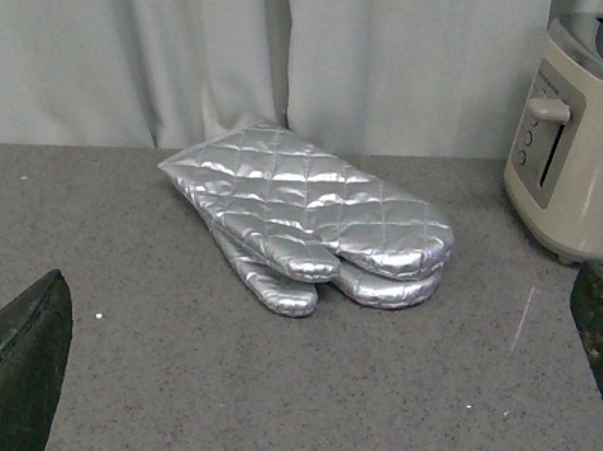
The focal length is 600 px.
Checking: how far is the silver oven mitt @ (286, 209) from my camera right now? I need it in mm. 541 mm
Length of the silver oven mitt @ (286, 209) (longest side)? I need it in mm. 278 mm
